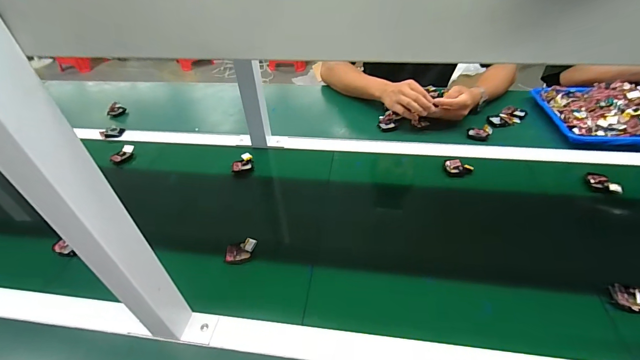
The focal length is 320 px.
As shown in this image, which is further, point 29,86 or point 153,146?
point 153,146

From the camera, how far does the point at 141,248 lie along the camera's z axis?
338 millimetres

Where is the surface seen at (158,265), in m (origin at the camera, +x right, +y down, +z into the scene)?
(-0.183, 0.098, 0.363)

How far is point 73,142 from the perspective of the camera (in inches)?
9.85

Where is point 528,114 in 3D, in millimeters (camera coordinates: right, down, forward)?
(515, -162, 787)

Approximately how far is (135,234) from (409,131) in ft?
2.00

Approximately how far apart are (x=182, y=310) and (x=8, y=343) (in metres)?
0.24

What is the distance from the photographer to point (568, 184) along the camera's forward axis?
2.013 ft

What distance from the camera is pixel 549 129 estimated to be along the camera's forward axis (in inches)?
28.60

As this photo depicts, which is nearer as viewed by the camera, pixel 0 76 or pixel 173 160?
pixel 0 76

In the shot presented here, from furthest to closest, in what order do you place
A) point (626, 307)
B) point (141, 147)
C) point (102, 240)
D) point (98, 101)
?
point (98, 101) → point (141, 147) → point (626, 307) → point (102, 240)

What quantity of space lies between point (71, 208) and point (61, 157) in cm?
4.3

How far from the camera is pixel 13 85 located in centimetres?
20.7

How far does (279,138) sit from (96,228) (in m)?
0.51

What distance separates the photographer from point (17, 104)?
21.0cm

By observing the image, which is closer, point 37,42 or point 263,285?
point 37,42

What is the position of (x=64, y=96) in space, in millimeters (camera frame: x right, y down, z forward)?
(-746, -245, 931)

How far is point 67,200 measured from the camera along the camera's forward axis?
9.88 inches

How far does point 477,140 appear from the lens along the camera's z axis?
0.72 m

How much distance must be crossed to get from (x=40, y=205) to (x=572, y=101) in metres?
1.02

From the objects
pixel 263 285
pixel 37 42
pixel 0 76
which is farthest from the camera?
pixel 263 285

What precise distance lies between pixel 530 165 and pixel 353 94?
464 millimetres

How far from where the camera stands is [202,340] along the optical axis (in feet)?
1.38
